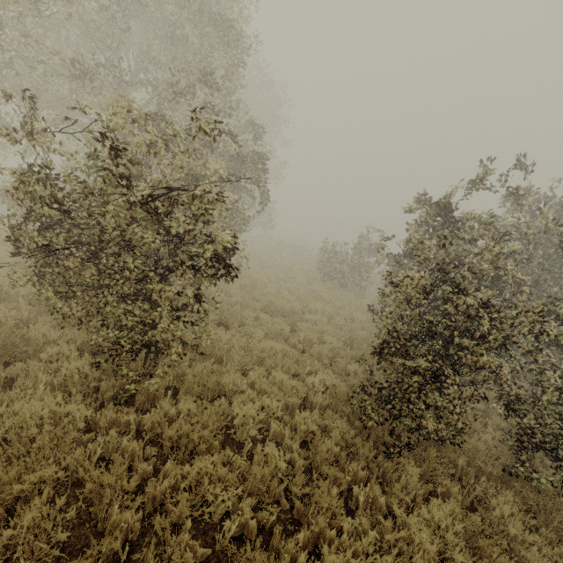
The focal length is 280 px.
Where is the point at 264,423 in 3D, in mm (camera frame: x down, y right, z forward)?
(2579, -311, 5109)

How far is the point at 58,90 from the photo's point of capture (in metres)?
6.87

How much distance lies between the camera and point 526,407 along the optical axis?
5129 millimetres

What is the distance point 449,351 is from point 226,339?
5019 mm

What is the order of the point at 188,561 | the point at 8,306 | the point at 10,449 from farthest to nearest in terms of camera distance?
the point at 8,306, the point at 10,449, the point at 188,561

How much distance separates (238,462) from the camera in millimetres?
4121

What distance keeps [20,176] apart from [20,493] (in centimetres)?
349

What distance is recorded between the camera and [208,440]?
4234 mm

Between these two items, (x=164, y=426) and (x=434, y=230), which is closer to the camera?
(x=164, y=426)

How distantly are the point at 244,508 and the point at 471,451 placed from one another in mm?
4490

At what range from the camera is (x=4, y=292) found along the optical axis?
6.55 m

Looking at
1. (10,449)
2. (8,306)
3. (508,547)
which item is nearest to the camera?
(10,449)

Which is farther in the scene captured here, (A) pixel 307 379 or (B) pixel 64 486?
(A) pixel 307 379

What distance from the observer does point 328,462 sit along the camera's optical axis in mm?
4691

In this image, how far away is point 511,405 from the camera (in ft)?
17.9

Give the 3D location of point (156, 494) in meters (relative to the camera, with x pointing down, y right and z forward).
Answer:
(2.50, -1.47, 3.30)

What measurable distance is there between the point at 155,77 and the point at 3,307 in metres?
8.11

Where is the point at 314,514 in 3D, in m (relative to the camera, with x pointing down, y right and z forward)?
(2.87, 0.41, 3.48)

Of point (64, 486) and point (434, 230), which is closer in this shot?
point (64, 486)

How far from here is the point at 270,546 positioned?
3137mm

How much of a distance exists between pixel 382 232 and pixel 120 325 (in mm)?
15491

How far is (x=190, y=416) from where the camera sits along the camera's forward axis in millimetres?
4594

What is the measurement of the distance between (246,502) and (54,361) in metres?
4.03
